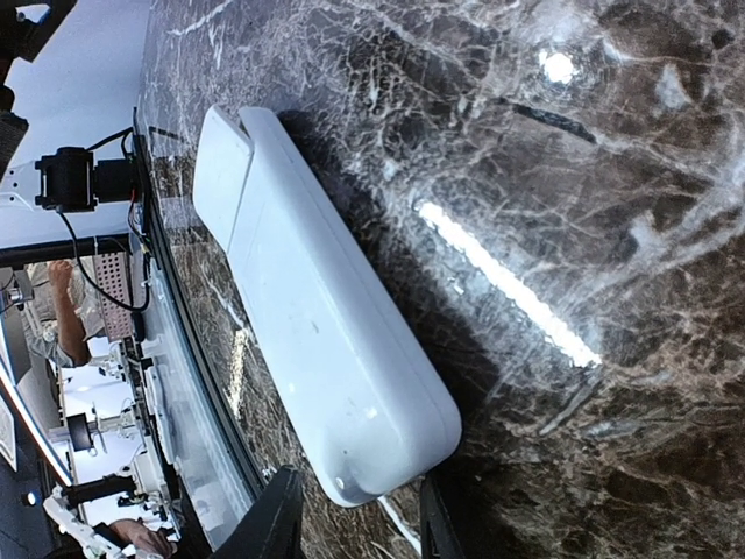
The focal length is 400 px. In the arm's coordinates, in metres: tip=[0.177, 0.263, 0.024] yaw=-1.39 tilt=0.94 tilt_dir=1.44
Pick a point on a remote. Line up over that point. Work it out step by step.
Remote: at (314, 315)
Spot straight below the gripper: (362, 482)
Error right in the picture ~ -0.012 m
Error up in the picture ~ 0.043 m
Picture right, in the arm's axes = (cos(yaw), sin(yaw)) = (cos(-1.39), sin(-1.39)) = (0.180, -0.984)
Picture up, in the arm's axes = (-sin(yaw), cos(yaw)) = (0.984, 0.180)
Move = error right * picture right + error up * picture up = -0.012 * (0.180, -0.984) + 0.043 * (0.984, 0.180) = (0.040, 0.020) m
New position = tip + move = (0.177, 0.263) + (0.040, 0.020) = (0.217, 0.283) m
Length of the move = sqrt(0.040**2 + 0.020**2) = 0.045 m
Lined up before moving (within 0.02 m)? 0.045 >= 0.02, so no
